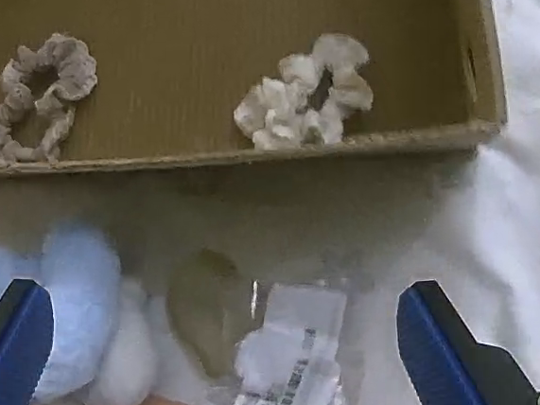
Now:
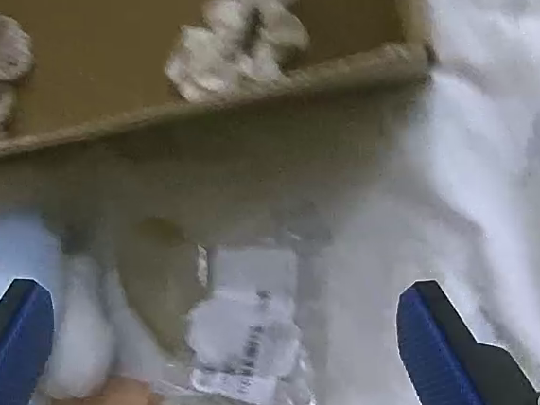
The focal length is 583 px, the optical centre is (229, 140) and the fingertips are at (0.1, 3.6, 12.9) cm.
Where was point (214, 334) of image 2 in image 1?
[261, 363]
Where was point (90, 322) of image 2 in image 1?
[137, 342]
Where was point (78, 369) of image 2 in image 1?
[124, 386]
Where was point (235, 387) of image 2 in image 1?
out of view
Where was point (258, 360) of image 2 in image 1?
[299, 392]
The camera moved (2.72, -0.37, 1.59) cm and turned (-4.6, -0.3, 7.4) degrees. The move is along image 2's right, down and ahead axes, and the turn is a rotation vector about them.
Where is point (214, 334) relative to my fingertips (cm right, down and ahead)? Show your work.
Same point in image 1: (261, 363)
Lens distortion: noticeable, but triangulation still works here
With the camera's turn undone = (261, 363) rotated by (4.6, 0.3, -7.4) degrees = (288, 305)
Parallax in x = 288 - 214 = 74 px
Pixels from centre = 288 - 229 = 59 px
Depth = (focal length · move right - pixels from centre · move ahead) / parallax = (583 · 2.72 - 59 · 1.59) / 74 = (1585.76 - 93.81) / 74 = 1491.95 / 74 = 20.2 cm
Right of the camera ≈ -0.5 cm
Down from the camera ≈ 7.0 cm
Offset = (right, down, depth) - fingertips = (-0.5, 7.0, 20.2) - (0.1, 3.6, 12.9) = (-0.6, 3.4, 7.3) cm
Would the fingertips close on that exact spot? no
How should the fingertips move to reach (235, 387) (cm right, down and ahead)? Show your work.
Same point in image 1: out of view, so can't triangulate
Depth by eye ≈ 18.7 cm
Right of the camera ≈ 0.2 cm
Down from the camera ≈ 8.5 cm
Offset = (right, down, depth) - fingertips = (0.2, 8.5, 18.7) - (0.1, 3.6, 12.9) = (0.1, 4.9, 5.8) cm
Would the fingertips close on that exact spot? no
